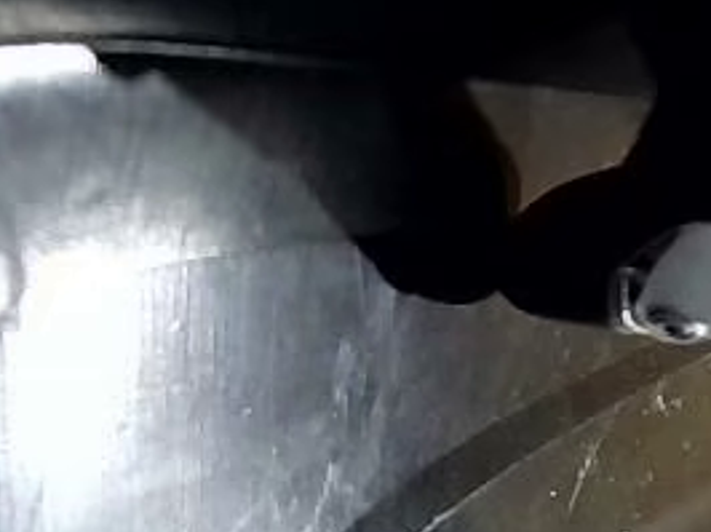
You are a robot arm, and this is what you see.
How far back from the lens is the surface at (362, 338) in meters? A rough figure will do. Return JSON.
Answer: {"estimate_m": 0.09}
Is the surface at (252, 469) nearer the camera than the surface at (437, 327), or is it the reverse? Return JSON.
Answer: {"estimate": "surface at (252, 469)"}
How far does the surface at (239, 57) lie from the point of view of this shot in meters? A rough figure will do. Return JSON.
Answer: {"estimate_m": 0.10}
